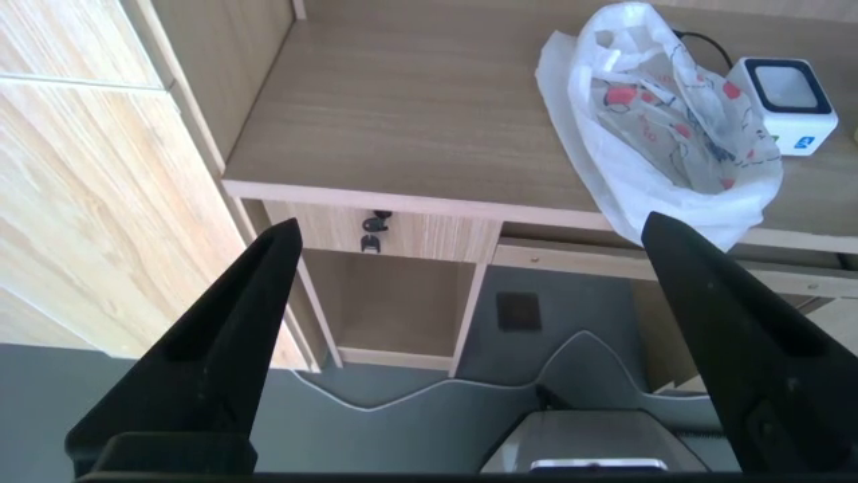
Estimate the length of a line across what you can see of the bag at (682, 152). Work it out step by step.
Actual size ≈ 28.4 cm
Edges: (582, 31), (747, 231)
Size in pixels = sqrt((747 - 582)^2 + (231 - 31)^2) = 259 px
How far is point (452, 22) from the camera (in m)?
0.668
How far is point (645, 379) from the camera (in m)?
1.101
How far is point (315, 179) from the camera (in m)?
0.466
